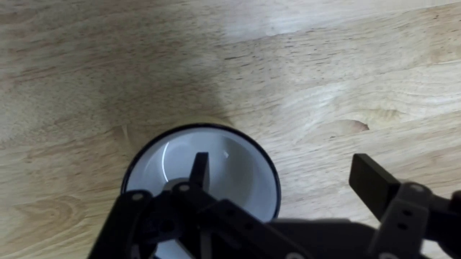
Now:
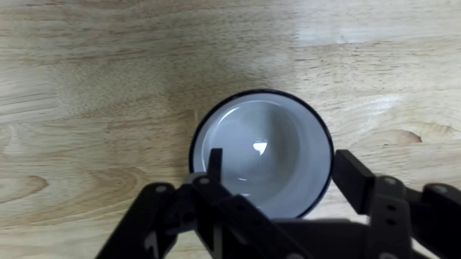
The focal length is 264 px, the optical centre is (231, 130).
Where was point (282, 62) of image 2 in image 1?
[211, 62]
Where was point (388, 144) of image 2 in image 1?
[334, 136]
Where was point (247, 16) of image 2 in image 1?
[165, 16]
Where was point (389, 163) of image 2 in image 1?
[338, 155]
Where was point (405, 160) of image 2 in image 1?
[354, 150]
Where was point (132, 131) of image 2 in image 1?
[56, 157]
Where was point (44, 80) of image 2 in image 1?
out of view
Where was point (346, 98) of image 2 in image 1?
[285, 94]
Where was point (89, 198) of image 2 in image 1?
[21, 234]
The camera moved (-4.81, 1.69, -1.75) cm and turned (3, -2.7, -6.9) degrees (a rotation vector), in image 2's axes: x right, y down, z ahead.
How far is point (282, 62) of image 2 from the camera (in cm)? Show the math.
Same point in image 1: (211, 62)
Lens distortion: small
With the camera's turn undone = (211, 62) rotated by (-3, 2.7, 6.9) degrees = (231, 76)
Disparity in x = 231 - 282 = -51 px
Pixels from centre = 231 - 231 = 0 px
Depth = (focal length × move right - pixels from centre × move ahead) / disparity = (264 × (-4.81) - 0 × (-1.75)) / (-51) = (-1269.84 - 0) / (-51) = -1269.84 / (-51) = 24.9 cm
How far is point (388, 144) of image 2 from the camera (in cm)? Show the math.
Same point in image 1: (334, 136)
Lens distortion: small
With the camera's turn undone = (334, 136) rotated by (-3, 2.7, 6.9) degrees = (347, 163)
Disparity in x = 347 - 388 = -41 px
Pixels from centre = 347 - 231 = 116 px
Depth = (focal length × move right - pixels from centre × move ahead) / disparity = (264 × (-4.81) - 116 × (-1.75)) / (-41) = (-1269.84 - (-203)) / (-41) = -1066.84 / (-41) = 26.0 cm
